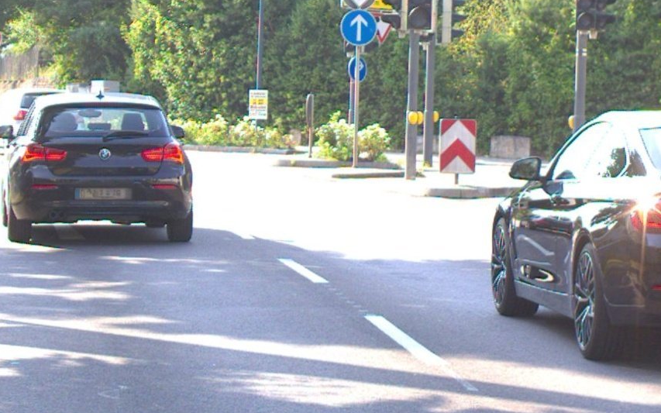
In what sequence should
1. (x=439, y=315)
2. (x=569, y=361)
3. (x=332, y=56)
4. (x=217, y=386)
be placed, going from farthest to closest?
1. (x=332, y=56)
2. (x=439, y=315)
3. (x=569, y=361)
4. (x=217, y=386)

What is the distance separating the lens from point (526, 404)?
12.9 m

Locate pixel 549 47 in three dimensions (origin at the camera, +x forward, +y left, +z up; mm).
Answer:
(61613, -5071, 3654)

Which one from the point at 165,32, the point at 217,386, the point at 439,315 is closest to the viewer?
the point at 217,386

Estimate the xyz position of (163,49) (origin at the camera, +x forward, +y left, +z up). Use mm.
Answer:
(73807, 4640, 4355)

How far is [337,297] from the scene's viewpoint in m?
19.3

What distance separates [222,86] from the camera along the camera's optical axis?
70.6 meters

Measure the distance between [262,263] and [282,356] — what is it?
7.84 metres

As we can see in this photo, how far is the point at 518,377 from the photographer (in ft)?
46.1

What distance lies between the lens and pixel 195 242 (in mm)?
25478

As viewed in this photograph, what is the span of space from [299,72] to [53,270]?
4593 centimetres

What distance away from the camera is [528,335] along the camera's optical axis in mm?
16524

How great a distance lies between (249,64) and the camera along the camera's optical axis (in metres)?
69.5

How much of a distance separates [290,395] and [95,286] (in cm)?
703

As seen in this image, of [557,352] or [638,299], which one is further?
[557,352]

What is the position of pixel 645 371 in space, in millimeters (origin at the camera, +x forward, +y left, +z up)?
(14282, -1680, -871)

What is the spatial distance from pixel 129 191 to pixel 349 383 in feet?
36.3

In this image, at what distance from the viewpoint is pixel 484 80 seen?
6273 cm

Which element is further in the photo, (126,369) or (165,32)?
(165,32)

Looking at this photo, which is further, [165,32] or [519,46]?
[165,32]

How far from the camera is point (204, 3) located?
7105 cm

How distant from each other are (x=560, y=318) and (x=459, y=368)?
265 cm

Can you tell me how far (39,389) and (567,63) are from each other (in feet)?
160
